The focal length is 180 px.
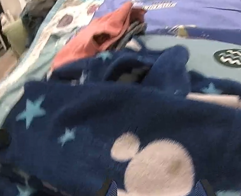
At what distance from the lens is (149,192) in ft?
0.40

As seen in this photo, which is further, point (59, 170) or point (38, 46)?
point (38, 46)

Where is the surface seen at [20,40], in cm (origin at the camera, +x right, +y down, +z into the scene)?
(-65.0, -39.5, 101.2)

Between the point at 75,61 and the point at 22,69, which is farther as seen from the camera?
the point at 22,69

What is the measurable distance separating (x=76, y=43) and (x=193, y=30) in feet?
1.19

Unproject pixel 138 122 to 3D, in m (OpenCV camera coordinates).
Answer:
(0.017, 0.023, 0.170)

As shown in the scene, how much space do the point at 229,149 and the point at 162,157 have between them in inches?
2.20

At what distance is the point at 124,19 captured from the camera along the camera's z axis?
38.2 centimetres

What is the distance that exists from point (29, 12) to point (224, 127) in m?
1.21

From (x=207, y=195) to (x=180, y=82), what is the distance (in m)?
0.15

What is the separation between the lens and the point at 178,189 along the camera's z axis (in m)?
0.12

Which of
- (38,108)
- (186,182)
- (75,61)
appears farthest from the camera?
(75,61)

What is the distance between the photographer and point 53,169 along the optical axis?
16.4cm

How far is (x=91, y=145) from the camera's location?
0.574 ft

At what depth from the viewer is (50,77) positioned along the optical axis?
1.016ft

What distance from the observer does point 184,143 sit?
0.14m

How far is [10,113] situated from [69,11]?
92.2 centimetres

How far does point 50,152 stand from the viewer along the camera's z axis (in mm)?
182

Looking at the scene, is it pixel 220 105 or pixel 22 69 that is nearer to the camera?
pixel 220 105

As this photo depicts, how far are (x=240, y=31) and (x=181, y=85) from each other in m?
0.45

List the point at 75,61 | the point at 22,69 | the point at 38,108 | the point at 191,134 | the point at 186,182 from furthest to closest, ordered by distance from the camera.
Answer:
the point at 22,69
the point at 75,61
the point at 38,108
the point at 191,134
the point at 186,182

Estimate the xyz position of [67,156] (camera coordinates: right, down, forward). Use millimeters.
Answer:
(-55, 56, 172)

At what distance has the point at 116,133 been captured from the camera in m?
0.17
